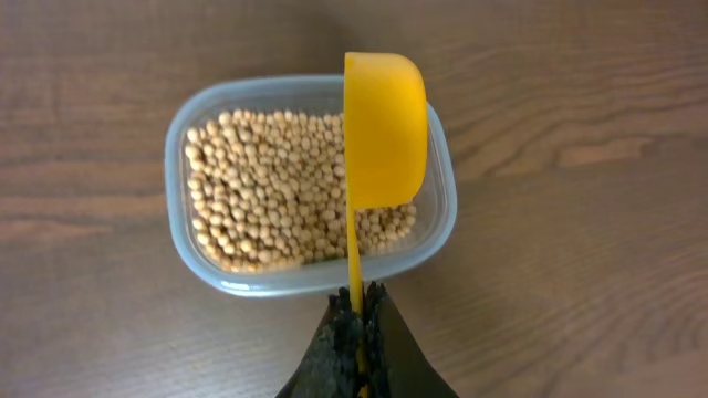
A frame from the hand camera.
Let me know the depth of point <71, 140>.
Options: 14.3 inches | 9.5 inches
9.5 inches
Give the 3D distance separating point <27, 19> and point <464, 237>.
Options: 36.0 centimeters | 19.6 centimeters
36.0 centimeters
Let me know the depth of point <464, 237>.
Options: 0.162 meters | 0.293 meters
0.293 meters
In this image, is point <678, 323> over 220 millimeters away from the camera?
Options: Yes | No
Yes
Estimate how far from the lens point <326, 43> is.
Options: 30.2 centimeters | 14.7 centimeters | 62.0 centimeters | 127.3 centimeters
30.2 centimeters
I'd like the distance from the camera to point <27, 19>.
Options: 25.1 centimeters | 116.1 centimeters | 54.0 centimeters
25.1 centimeters
